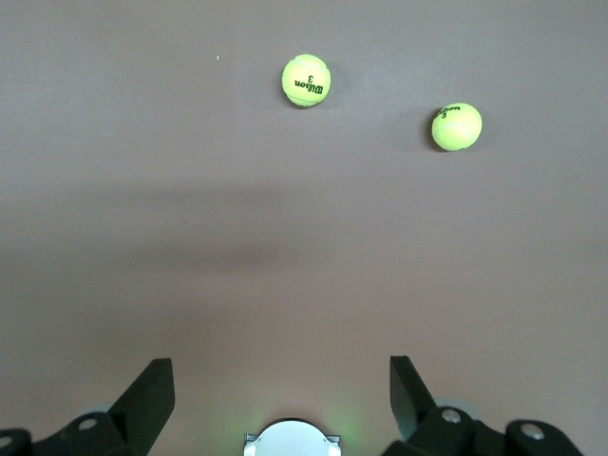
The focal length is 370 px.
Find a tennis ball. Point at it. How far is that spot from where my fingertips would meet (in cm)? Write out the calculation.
Where the fingertips would meet: pixel (282, 363), depth ~ 16.4 cm
Tennis ball: pixel (307, 78), depth ~ 49.3 cm
Forward = object depth - fingertip depth = 49.3 - 16.4 = 32.9 cm
Right of the fingertips ~ 1.2 cm
Down from the fingertips ~ -26.3 cm
Total distance = sqrt(forward**2 + right**2 + down**2) = sqrt(32.9**2 + 1.2**2 + (-26.3)**2) = 42.1 cm
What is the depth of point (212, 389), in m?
0.690
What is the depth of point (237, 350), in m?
0.667
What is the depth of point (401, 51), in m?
0.539
